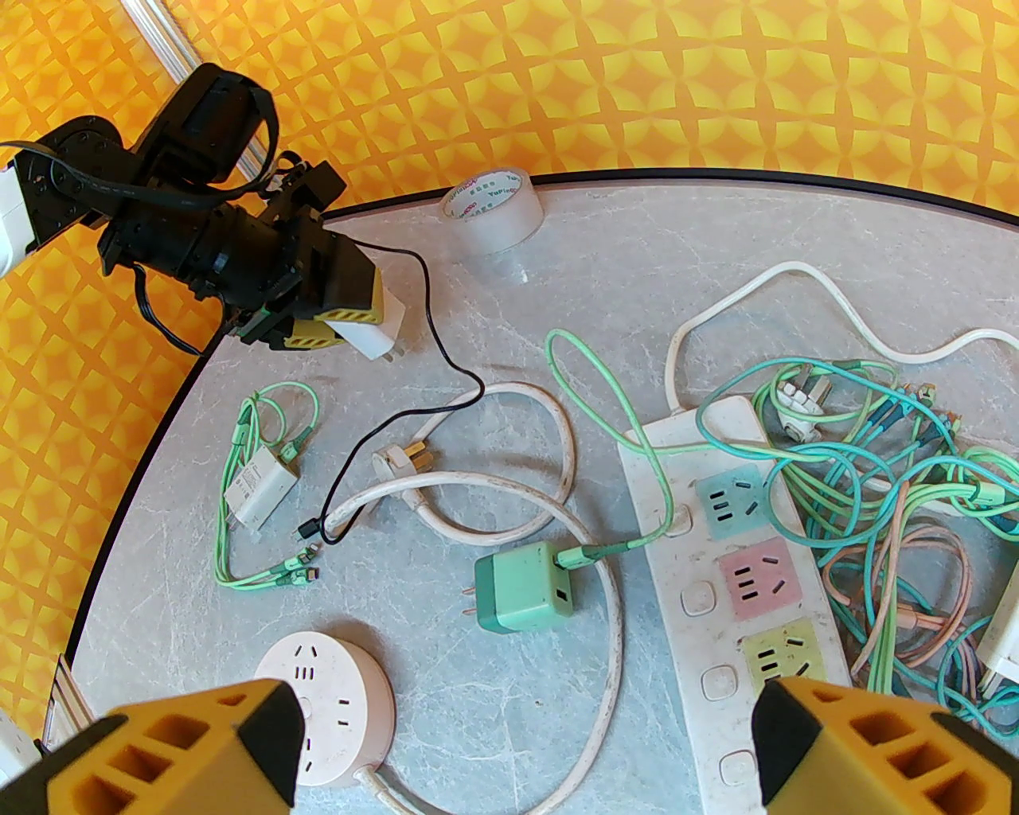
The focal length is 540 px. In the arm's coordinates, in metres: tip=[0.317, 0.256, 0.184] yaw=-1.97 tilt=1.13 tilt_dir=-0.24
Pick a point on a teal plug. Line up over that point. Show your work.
Teal plug: pixel (521, 590)
Where the gripper would land: (635, 732)
Gap right in the picture ≈ -0.048 m
Gap up in the picture ≈ 0.076 m
Picture right, in the arm's axes = (cos(yaw), sin(yaw)) = (cos(-1.97), sin(-1.97)) = (-0.389, -0.921)
Picture up, in the arm's axes = (-sin(yaw), cos(yaw)) = (0.921, -0.389)
Move = gap right × picture right + gap up × picture up = -0.048 × (-0.389, -0.921) + 0.076 × (0.921, -0.389) = (0.089, 0.015) m
Goal = tip + move = (0.317, 0.256) + (0.089, 0.015) = (0.406, 0.271) m
Length of the move = √(0.089² + 0.015²) = 0.090 m
Lined up before the move (within 0.02 m)? 0.090 ≥ 0.02, so no
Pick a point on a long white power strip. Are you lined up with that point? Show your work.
Long white power strip: pixel (741, 592)
Where the gripper would land: (635, 732)
Gap right in the picture ≈ 0.059 m
Gap up in the picture ≈ 0.056 m
Picture right, in the arm's axes = (cos(yaw), sin(yaw)) = (cos(-1.97), sin(-1.97)) = (-0.389, -0.921)
Picture up, in the arm's axes = (-sin(yaw), cos(yaw)) = (0.921, -0.389)
Move = gap right × picture right + gap up × picture up = 0.059 × (-0.389, -0.921) + 0.056 × (0.921, -0.389) = (0.029, -0.076) m
Goal = tip + move = (0.317, 0.256) + (0.029, -0.076) = (0.346, 0.180) m
Length of the move = √(0.029² + (-0.076)²) = 0.081 m
Lined up (within 0.02 m)? 0.081 ≥ 0.02, so no
